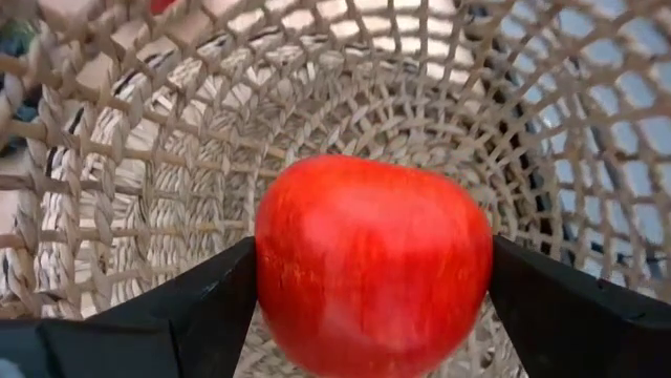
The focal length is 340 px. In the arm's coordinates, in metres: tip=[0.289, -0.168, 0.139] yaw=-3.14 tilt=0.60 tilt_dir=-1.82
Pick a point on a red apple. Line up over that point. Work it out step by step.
Red apple: at (373, 267)
Going straight down, the gripper lands at: (369, 248)
Error right in the picture ≈ -0.007 m
Error up in the picture ≈ -0.006 m
Picture right, in the arm's axes = (cos(yaw), sin(yaw)) = (cos(-3.14), sin(-3.14)) = (-1.000, -0.002)
Picture up, in the arm's axes = (-sin(yaw), cos(yaw)) = (0.002, -1.000)
Move = error right × picture right + error up × picture up = -0.007 × (-1.000, -0.002) + (-0.006) × (0.002, -1.000) = (0.007, 0.006) m
Target = tip + move = (0.289, -0.168) + (0.007, 0.006) = (0.296, -0.162) m
Length of the move = √(0.007² + 0.006²) = 0.009 m
Lined up before the move (within 0.02 m)? 0.009 < 0.02, so yes
